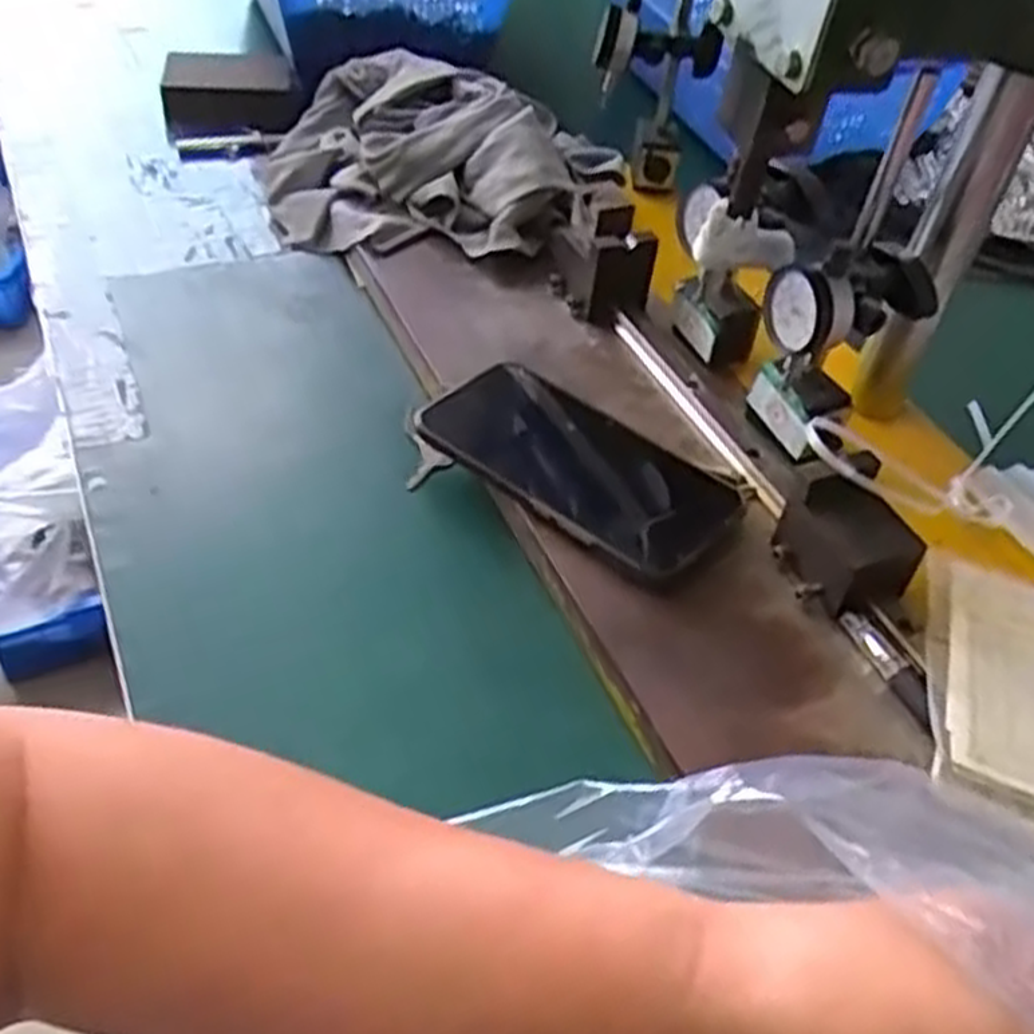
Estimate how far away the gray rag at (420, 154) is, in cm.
69.6
